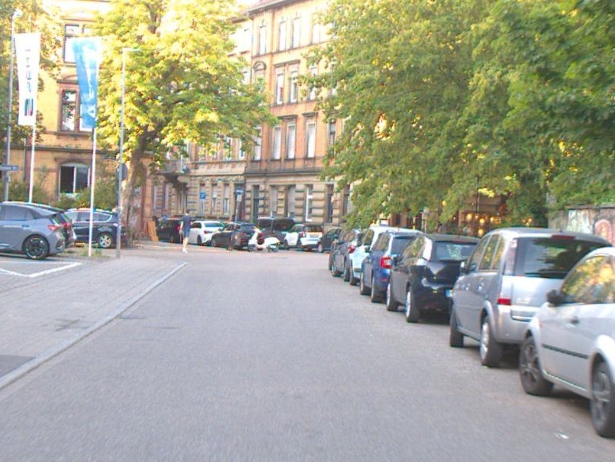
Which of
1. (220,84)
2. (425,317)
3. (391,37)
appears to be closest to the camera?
(425,317)

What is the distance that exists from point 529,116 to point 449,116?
11.2 meters

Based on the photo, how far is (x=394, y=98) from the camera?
32099mm

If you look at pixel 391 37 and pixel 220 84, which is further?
pixel 220 84

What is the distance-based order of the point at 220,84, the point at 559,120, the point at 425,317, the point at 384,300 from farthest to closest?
the point at 220,84, the point at 384,300, the point at 425,317, the point at 559,120

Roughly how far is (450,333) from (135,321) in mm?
4979

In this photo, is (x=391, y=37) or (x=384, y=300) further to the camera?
(x=391, y=37)

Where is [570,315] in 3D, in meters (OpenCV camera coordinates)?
(2.34, 0.72, 11.27)

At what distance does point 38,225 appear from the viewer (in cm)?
3758

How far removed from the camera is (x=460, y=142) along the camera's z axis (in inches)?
1366

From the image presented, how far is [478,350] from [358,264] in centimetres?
1663

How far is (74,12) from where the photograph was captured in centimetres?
6796

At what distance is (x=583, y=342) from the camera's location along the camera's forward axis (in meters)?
10.7

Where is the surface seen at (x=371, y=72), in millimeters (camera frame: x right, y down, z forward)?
(1601, -3763, 31588)

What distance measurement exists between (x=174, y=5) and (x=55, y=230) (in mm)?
19856

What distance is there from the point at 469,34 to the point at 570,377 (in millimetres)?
21043

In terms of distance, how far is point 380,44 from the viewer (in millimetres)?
32787

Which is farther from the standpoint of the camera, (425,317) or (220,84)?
(220,84)

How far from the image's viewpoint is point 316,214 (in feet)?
259

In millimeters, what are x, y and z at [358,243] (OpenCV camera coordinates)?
(1343, 305, 33182)

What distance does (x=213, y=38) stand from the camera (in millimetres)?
56268

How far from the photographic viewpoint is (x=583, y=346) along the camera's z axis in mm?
10750

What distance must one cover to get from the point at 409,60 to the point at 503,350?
1749 centimetres
